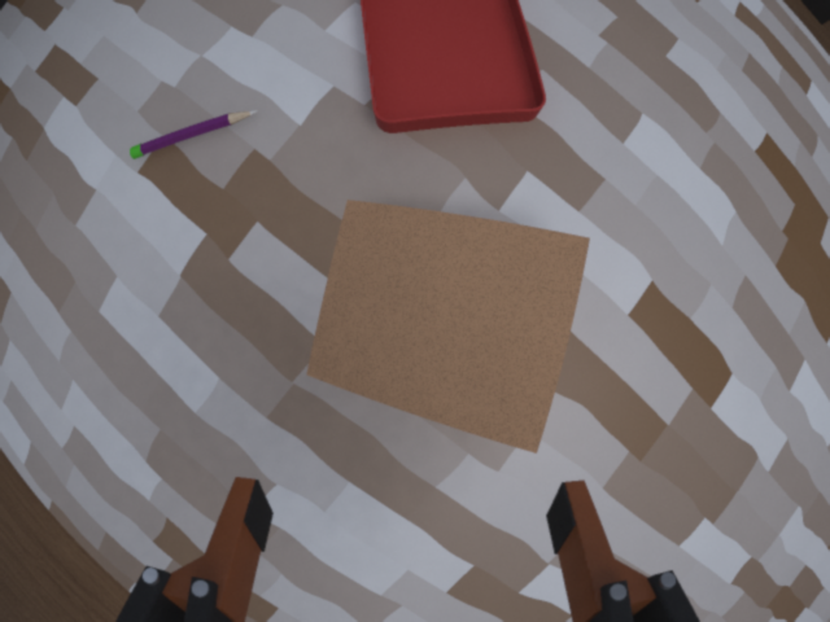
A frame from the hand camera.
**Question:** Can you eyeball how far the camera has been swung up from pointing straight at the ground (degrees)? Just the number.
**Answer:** 2

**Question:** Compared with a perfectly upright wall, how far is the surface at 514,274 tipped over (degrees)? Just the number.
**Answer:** 67

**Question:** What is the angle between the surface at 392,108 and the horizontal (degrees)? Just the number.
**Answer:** 0

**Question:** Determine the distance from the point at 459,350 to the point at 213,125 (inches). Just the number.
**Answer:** 9

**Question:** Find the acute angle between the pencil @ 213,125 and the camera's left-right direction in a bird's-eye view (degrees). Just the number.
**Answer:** 10

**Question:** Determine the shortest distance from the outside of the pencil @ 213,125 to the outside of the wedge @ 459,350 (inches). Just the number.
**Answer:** 4

